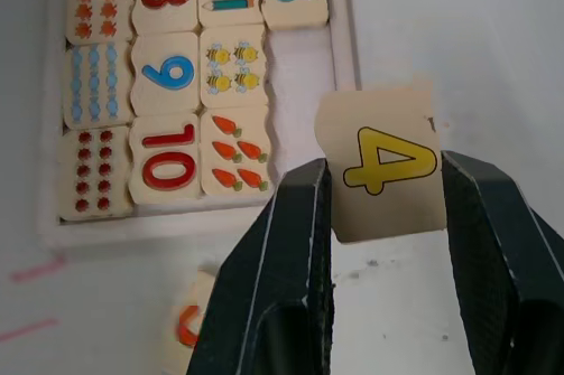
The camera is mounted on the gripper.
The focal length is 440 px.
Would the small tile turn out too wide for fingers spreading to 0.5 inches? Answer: yes
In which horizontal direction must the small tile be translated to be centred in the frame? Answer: right
